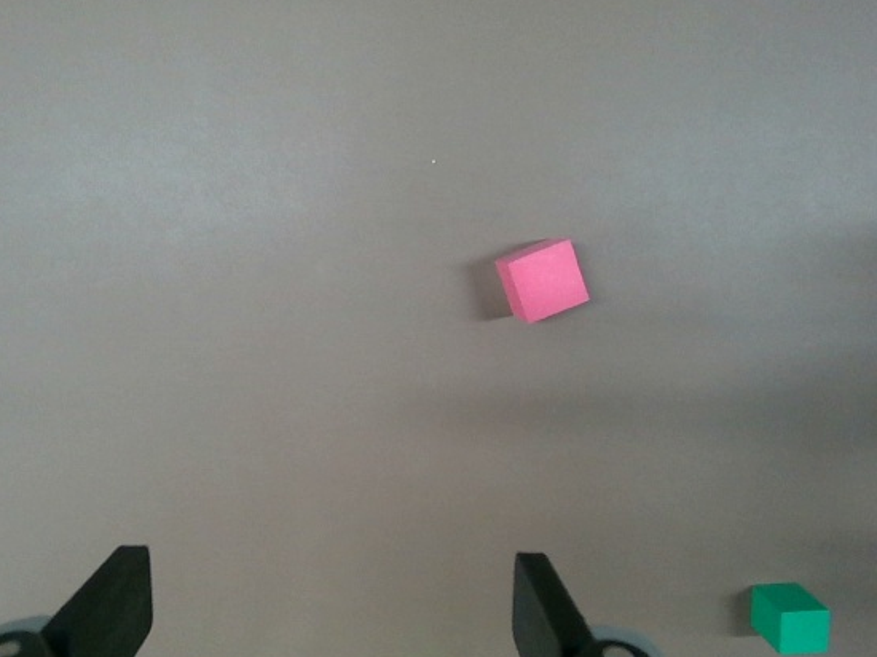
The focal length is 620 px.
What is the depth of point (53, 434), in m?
0.648
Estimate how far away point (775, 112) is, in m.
0.584
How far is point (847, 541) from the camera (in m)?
0.665
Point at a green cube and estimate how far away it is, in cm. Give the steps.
Pixel: (790, 617)
Edges: (790, 584), (790, 653)
Span in pixels = 653 - 584 = 69 px
Physical span ≈ 7.0 cm
Distance from the camera = focal length × physical span / span in pixels = 620 × 7.0 / 69 = 62.9 cm
